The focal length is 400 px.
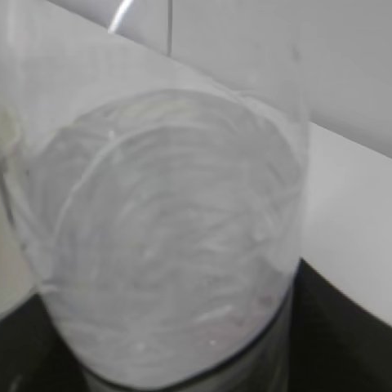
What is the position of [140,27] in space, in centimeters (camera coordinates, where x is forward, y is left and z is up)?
(51.1, 7.2, 21.8)

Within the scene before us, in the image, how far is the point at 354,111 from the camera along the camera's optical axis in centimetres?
38.0

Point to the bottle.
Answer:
(162, 229)

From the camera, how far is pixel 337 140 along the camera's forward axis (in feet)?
1.277

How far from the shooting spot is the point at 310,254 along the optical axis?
27.7 cm

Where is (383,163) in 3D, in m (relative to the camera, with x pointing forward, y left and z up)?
(0.362, -0.167, 0.029)

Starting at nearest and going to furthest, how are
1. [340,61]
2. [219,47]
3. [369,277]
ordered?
1. [369,277]
2. [340,61]
3. [219,47]

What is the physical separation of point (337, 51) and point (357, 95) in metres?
0.044

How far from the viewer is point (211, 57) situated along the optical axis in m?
0.449

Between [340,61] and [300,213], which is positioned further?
[340,61]

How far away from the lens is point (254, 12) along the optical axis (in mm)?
397

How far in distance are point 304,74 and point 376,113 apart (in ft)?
0.253

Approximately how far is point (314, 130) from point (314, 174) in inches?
2.99

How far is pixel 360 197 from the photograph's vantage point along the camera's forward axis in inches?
12.82

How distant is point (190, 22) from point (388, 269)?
334mm

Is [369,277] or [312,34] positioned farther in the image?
[312,34]

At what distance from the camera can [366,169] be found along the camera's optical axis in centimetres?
35.5

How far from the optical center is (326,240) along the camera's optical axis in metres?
0.288
